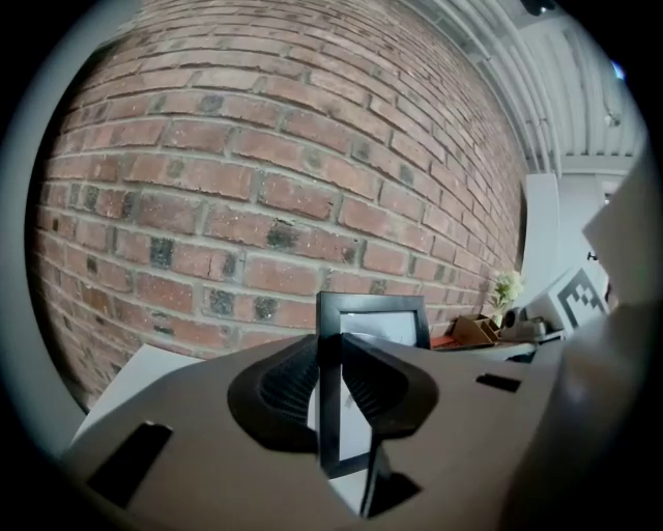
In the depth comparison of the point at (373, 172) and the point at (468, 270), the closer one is the point at (373, 172).
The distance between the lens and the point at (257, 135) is 17.3cm.
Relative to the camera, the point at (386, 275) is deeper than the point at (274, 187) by 8.8cm.
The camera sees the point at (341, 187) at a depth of 22.6cm.
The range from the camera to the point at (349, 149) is 21.9cm.
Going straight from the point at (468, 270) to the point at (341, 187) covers 48.6cm.
